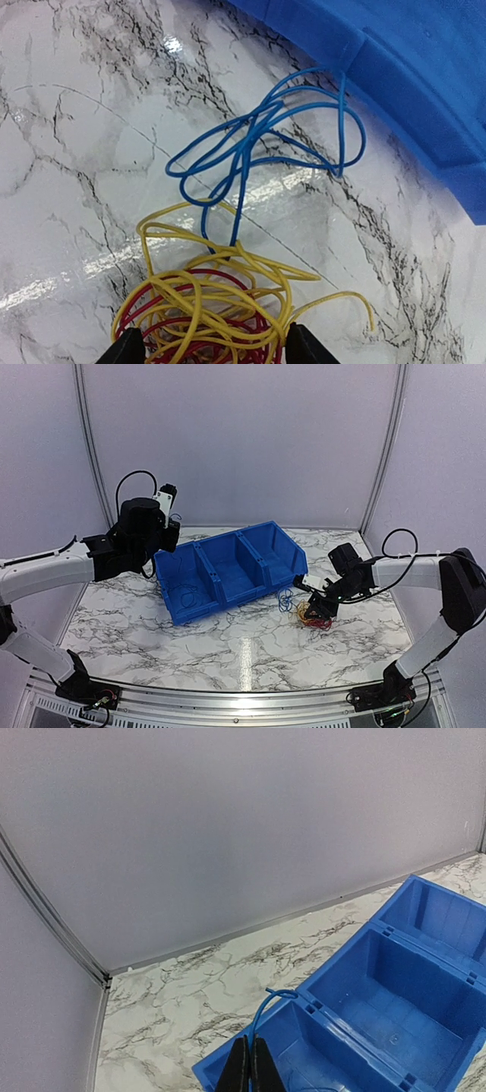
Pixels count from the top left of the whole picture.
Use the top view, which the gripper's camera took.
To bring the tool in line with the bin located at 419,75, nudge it right.
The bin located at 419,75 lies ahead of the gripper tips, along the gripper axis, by 3 cm.
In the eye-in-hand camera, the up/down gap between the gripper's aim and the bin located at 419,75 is 9 cm up.
